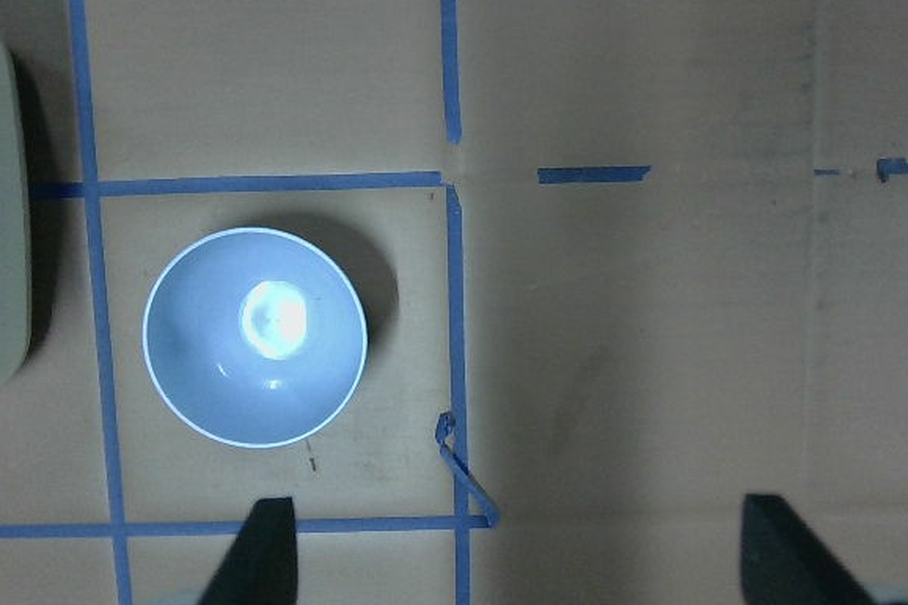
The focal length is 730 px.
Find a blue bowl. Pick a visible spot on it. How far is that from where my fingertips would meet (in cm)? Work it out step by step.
Where the fingertips would meet: pixel (522, 504), depth ≈ 16.0 cm
Blue bowl: pixel (253, 318), depth ≈ 48.4 cm
Ahead = object depth − fingertip depth = 48.4 − 16.0 = 32.4 cm
Right of the fingertips ≈ -15.5 cm
Down from the fingertips ≈ -0.6 cm
Total distance = √(ahead² + right² + down²) = √(32.4² + (-15.5)² + (-0.6)²) = 35.9 cm
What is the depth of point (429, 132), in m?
0.47
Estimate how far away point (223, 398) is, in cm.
47.0
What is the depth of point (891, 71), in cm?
46.3
